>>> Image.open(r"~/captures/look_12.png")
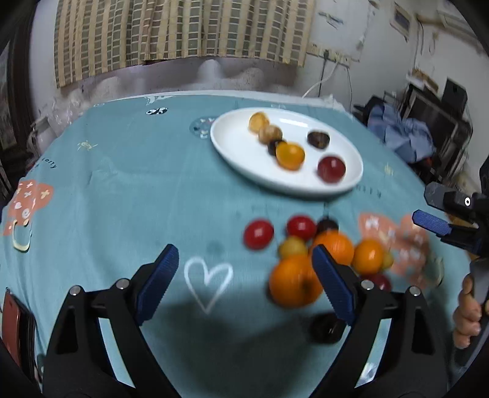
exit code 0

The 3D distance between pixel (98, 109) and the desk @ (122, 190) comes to 42.9 centimeters.
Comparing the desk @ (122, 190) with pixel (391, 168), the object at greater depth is pixel (391, 168).
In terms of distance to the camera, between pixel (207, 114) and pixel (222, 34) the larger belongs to pixel (222, 34).
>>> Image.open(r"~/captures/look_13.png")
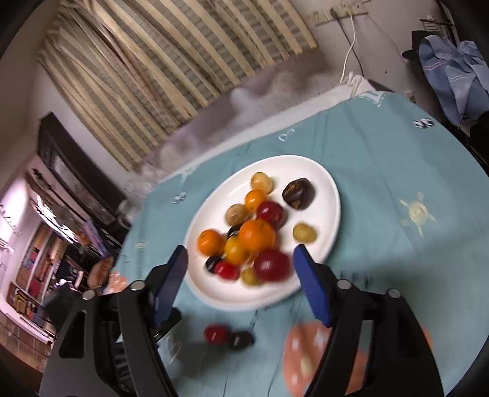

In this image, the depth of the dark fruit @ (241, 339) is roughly 16.7 centimeters.
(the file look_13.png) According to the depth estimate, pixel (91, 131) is 98.7 centimeters from the camera.
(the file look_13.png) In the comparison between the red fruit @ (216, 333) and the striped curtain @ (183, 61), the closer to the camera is the red fruit.
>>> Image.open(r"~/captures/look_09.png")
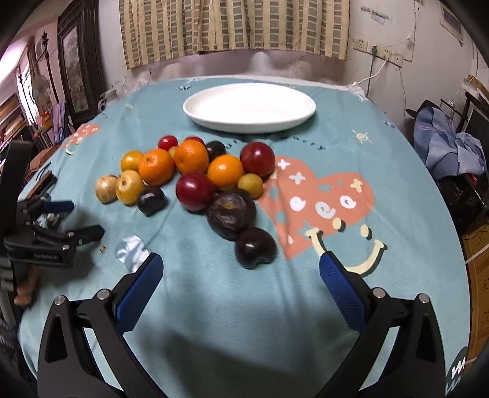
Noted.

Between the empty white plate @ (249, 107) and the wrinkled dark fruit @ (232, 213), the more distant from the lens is the empty white plate.
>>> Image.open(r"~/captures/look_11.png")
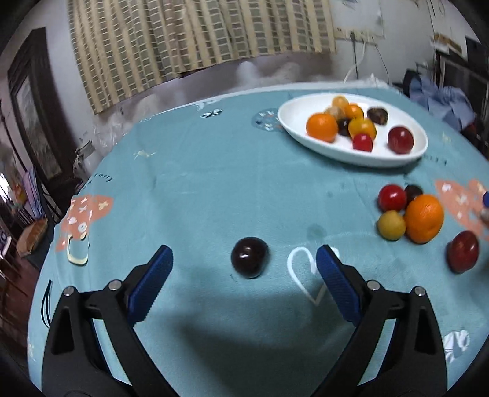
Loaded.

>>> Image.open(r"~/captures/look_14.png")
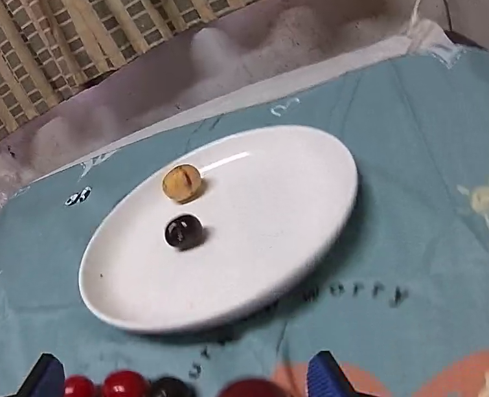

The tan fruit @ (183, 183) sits 40.2 centimeters from the camera.
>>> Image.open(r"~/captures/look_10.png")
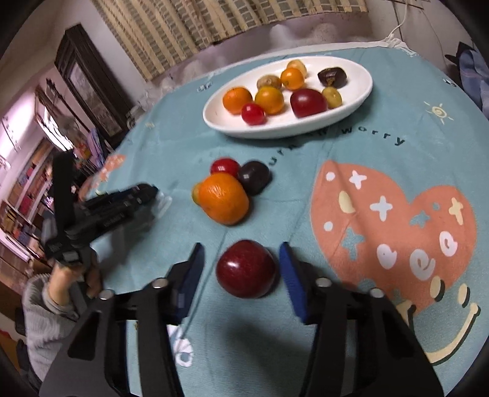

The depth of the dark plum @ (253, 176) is 16.4 centimeters.
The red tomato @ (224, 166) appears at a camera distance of 18.0 centimeters.
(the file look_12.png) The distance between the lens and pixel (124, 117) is 35.4 centimeters.
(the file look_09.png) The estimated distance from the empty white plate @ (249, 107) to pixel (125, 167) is 27.4 centimeters.
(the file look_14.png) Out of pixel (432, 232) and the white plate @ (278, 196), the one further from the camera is the white plate @ (278, 196).
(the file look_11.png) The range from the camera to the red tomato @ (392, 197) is 13.5 centimeters.
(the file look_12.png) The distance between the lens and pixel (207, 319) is 12.5 centimeters.
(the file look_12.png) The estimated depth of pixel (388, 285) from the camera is 12.2 centimeters.
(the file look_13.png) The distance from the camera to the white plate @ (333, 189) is 20.7 centimeters.
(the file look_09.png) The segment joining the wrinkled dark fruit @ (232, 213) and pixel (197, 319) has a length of 9.1 centimeters.
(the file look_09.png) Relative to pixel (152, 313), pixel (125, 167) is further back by 10.0 centimeters.
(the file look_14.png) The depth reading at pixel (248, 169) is 40.6 centimeters.
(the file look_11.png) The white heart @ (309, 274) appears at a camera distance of 12.8 centimeters.
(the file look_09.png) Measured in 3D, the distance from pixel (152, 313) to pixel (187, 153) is 16.7 centimeters.
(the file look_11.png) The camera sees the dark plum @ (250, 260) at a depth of 12.6 centimeters.
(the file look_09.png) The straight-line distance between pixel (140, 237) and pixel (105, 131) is 36.7 centimeters.
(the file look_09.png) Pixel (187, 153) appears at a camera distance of 20.4 centimeters.
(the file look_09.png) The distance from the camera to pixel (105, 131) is 35.2 centimeters.
